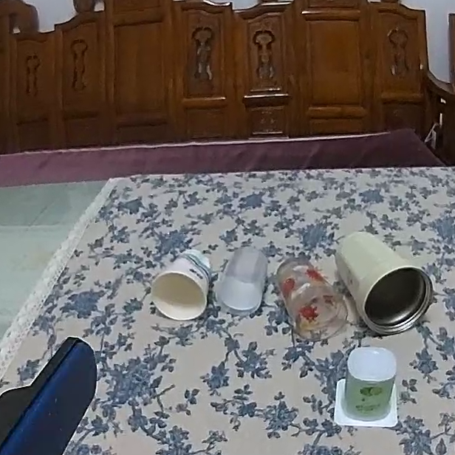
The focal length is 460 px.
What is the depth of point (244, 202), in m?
0.866
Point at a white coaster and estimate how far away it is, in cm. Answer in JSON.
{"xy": [388, 420], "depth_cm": 40.8}
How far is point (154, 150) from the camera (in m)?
1.528
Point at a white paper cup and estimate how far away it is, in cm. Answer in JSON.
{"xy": [179, 290], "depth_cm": 54.9}
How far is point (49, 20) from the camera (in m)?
1.550
